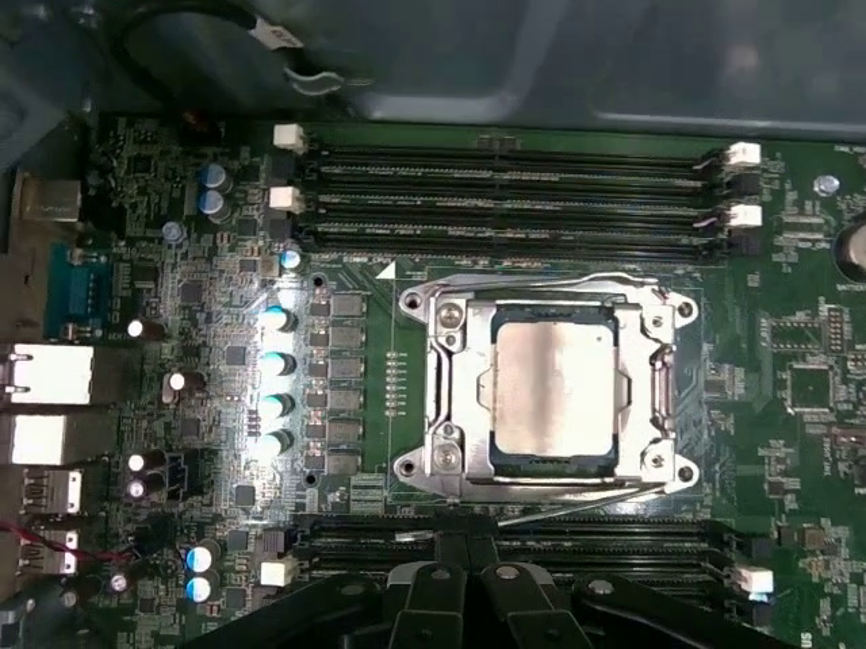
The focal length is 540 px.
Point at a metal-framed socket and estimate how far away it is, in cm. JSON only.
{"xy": [447, 392], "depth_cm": 17.8}
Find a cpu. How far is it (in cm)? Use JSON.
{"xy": [555, 387], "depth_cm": 17.6}
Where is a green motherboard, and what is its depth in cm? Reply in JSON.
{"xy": [177, 203], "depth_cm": 18.5}
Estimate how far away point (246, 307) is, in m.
0.18
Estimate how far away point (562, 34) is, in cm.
14.2
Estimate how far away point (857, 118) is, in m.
0.18
